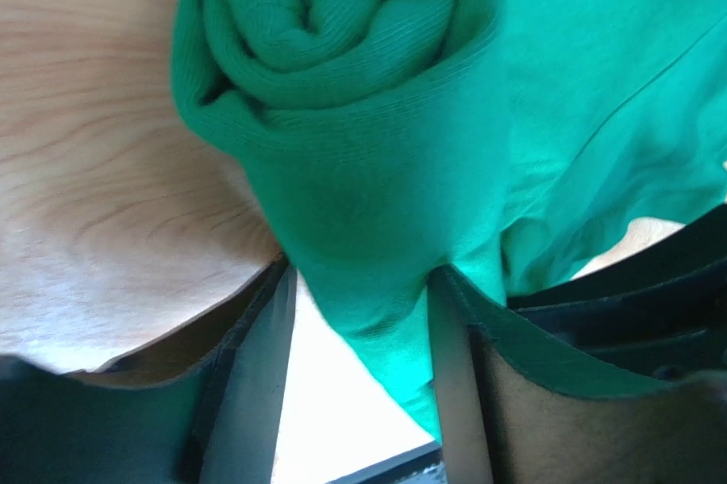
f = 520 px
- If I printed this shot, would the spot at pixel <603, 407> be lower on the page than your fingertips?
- Yes.
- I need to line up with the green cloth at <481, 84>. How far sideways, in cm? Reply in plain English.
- Laterally, the green cloth at <481, 84> lies away from the gripper tips by 2.5 centimetres right.
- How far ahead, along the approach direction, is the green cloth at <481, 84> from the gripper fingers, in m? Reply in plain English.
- Projected onto the approach axis, the distance from the fingertips to the green cloth at <481, 84> comes to 0.006 metres.
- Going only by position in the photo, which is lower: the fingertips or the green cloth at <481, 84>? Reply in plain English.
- The fingertips are lower in the photo.
